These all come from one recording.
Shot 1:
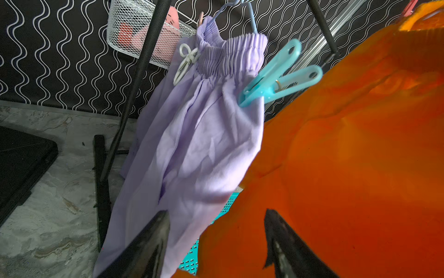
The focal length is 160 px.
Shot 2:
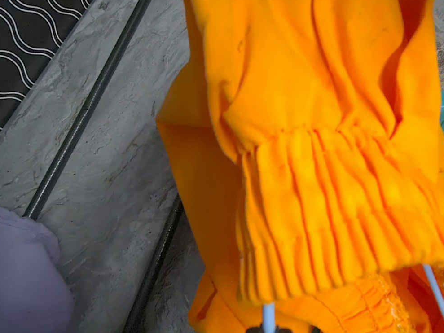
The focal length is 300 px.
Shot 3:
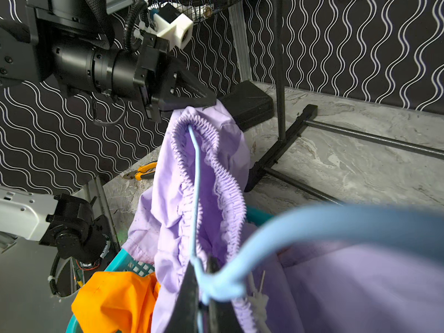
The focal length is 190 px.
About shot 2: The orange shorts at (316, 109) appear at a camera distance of 10.0 cm.
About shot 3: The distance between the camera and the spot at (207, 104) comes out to 25.3 cm.
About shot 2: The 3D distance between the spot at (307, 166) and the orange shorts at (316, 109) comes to 2.0 cm.
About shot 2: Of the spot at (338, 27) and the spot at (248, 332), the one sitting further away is the spot at (338, 27).
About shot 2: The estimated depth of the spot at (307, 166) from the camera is 9.4 cm.
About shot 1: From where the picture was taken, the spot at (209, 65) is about 20.9 cm away.
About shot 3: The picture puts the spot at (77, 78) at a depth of 21.6 cm.
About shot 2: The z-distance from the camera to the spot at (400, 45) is 10.4 cm.
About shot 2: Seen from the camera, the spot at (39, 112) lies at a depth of 48.7 cm.
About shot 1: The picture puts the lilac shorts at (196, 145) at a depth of 15.3 cm.
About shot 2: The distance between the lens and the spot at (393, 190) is 8.7 cm.
